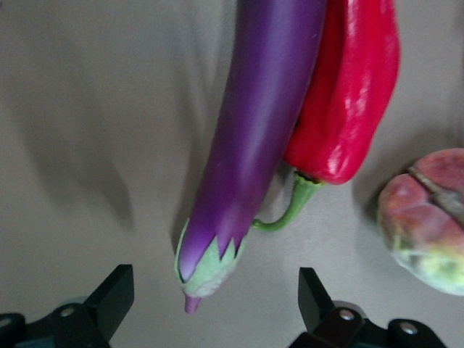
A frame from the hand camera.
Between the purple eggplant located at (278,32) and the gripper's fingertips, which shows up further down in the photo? The gripper's fingertips are further down in the photo.
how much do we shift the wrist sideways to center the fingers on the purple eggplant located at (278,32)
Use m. From here, 0.029 meters to the right.
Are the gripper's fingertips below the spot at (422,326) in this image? No.
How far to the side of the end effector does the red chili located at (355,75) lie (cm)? That's 6.2 centimeters to the right.
